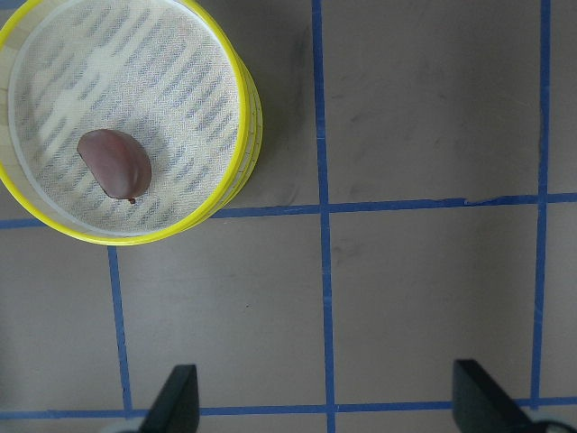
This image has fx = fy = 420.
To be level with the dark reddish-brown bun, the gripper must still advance one hundred ninety-five millimetres.
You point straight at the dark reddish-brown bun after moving one hundred fifty-eight millimetres left and eighty-five millimetres up.
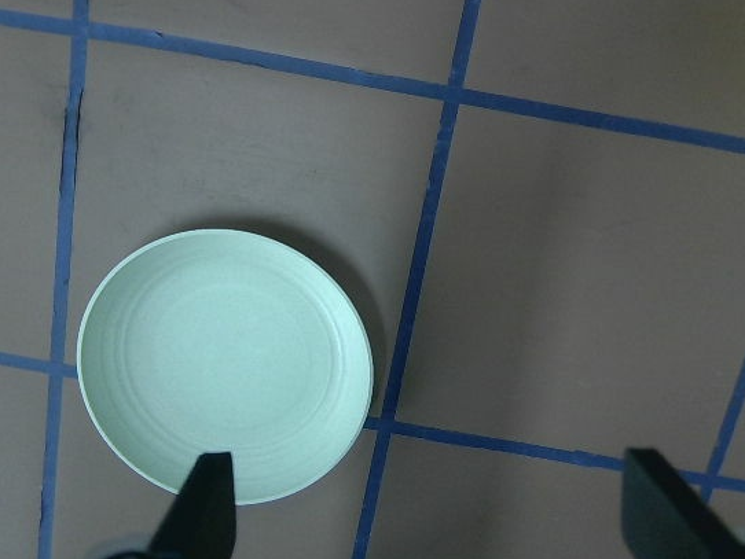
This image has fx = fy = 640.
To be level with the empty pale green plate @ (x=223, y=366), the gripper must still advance two hundred eighty-five millimetres.
